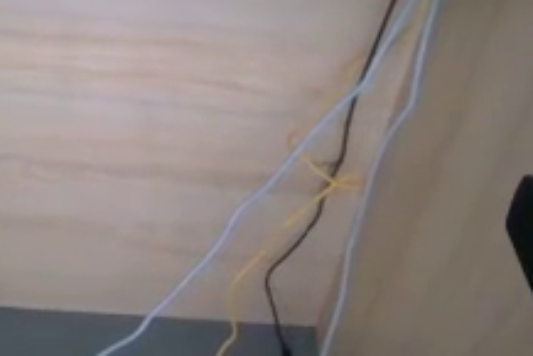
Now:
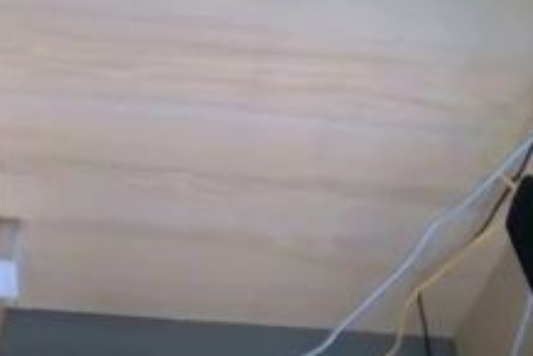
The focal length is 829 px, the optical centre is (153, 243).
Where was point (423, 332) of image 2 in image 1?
[273, 320]
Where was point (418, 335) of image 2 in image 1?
[267, 322]
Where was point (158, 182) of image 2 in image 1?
out of view
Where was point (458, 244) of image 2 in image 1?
[298, 232]
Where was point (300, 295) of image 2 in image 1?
[155, 285]
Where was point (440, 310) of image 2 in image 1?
[293, 298]
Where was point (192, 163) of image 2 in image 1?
[19, 150]
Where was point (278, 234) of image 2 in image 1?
[119, 222]
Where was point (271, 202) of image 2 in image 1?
[105, 190]
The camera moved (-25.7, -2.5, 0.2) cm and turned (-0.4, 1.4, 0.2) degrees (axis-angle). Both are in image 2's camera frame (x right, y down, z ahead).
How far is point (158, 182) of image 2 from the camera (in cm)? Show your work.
In image 1: out of view, so can't triangulate
Depth by eye ≈ 111.9 cm
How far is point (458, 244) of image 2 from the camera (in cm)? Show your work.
In image 1: (298, 232)
Lens distortion: small
Without the rotation = (298, 232) rotated by (0.4, -1.4, -0.2) degrees = (277, 226)
Disparity in x = 277 − 458 = -181 px
Pixels from centre = 277 − 153 = 124 px
Depth = (focal length × move right − pixels from centre × move ahead) / disparity = (829 × (-25.7) − 124 × 0.2) / (-181) = (-21305.3 − 24.8) / (-181) = -21330.1 / (-181) = 117.8 cm
